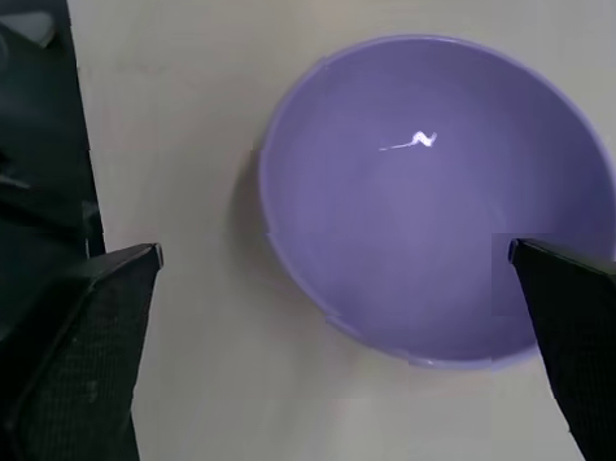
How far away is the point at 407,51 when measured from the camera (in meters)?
0.21

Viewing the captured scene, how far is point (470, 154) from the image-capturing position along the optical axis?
0.766ft

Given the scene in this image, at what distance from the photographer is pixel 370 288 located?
214mm

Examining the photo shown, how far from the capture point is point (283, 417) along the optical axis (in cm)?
20.0

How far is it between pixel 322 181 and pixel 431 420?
0.11 metres

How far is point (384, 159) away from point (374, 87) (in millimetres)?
35

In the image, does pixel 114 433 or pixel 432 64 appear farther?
pixel 432 64

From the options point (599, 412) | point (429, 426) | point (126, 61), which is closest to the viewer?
point (599, 412)

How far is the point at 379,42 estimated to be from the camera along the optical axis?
0.20 metres

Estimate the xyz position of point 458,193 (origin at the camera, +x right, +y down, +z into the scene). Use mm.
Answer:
(69, -17, 231)

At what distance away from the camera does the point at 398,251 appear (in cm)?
22.2

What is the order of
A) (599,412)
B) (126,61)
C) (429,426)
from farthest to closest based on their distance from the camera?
(126,61) → (429,426) → (599,412)

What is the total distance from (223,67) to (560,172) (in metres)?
0.17

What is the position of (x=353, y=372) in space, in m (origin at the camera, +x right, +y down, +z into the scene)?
(0.018, 0.057, 0.206)

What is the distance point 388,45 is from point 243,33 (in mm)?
102

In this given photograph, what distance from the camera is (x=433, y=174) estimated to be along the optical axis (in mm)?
235

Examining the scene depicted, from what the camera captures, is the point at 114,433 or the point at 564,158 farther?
the point at 564,158

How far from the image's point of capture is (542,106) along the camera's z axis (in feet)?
0.70

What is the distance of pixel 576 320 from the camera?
7.9 cm

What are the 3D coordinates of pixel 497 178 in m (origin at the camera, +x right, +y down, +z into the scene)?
(0.086, -0.024, 0.230)

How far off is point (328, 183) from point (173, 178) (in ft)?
0.24

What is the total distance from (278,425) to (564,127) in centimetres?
16.8

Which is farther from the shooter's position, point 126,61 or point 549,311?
point 126,61
